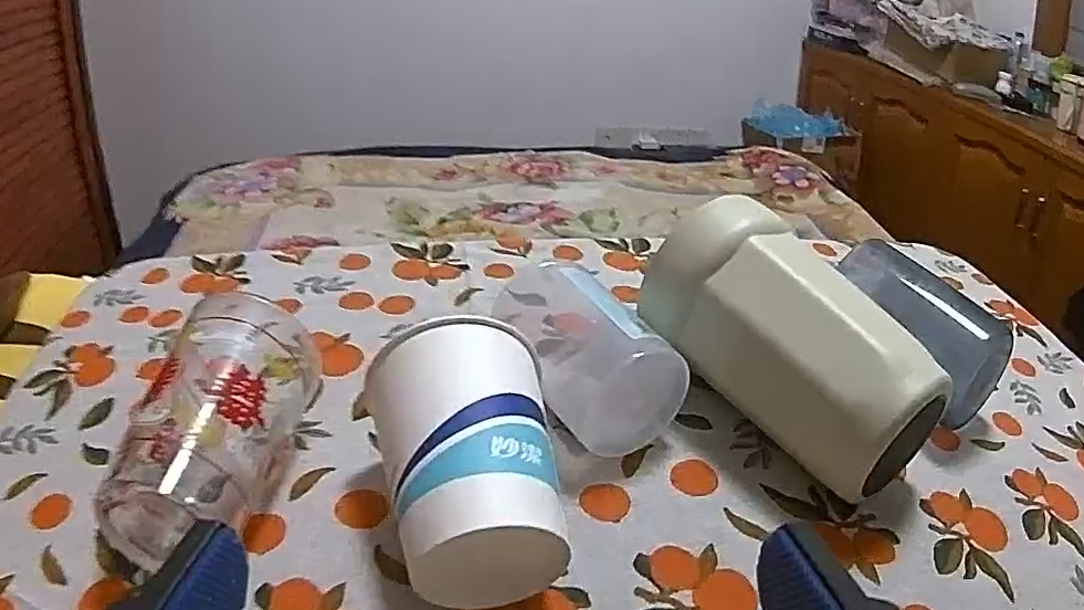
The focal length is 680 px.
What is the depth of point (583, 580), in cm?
23.1
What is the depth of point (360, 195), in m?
1.231
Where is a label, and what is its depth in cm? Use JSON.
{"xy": [580, 277], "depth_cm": 30.5}
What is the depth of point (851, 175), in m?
1.869
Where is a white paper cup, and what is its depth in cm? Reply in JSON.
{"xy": [452, 391], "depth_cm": 22.3}
